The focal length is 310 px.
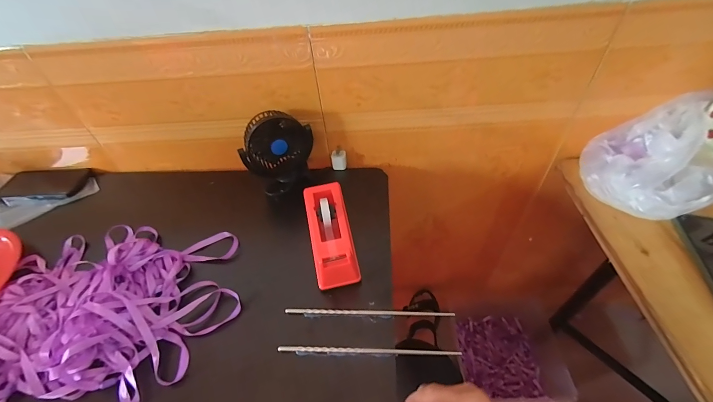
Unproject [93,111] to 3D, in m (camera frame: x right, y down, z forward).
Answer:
(-0.485, -0.165, 0.575)

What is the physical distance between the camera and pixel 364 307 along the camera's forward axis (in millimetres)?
423

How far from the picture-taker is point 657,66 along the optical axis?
517mm

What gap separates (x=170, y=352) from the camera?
403 mm

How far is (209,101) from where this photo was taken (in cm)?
55.8

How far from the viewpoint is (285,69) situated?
1.659 feet

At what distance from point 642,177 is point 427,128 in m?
0.344

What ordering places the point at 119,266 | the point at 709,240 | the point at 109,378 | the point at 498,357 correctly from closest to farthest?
1. the point at 109,378
2. the point at 119,266
3. the point at 709,240
4. the point at 498,357

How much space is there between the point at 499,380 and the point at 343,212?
0.889 m

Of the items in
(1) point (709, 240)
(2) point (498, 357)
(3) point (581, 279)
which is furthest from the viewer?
(2) point (498, 357)

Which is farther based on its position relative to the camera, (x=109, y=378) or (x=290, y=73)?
(x=290, y=73)

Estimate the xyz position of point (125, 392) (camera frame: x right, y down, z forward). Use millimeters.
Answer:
(-274, 228, 369)

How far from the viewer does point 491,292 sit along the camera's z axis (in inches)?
44.19

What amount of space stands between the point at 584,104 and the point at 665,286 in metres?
0.311

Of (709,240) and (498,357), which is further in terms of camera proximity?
(498,357)

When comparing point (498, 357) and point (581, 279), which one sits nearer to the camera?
point (581, 279)

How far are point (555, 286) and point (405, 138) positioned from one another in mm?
743

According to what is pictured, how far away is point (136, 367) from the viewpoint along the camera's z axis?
0.378 meters

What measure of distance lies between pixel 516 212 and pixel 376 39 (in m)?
0.530

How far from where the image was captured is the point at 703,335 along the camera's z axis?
0.388 metres

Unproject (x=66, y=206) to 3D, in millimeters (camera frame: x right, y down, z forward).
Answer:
(-569, 11, 612)

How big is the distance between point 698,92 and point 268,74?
2.376 feet

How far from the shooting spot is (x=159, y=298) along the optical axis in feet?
1.437
